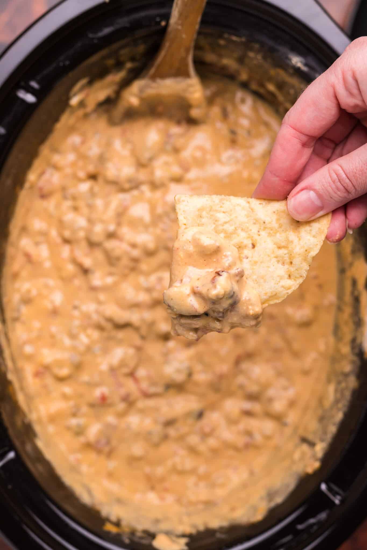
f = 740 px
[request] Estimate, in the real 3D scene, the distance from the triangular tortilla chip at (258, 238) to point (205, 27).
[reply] 101 mm.
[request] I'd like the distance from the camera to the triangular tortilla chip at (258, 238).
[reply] 277 mm.
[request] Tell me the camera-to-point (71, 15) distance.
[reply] 295 mm.
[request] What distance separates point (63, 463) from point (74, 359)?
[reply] 49 mm.
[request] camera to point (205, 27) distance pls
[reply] 314 mm.
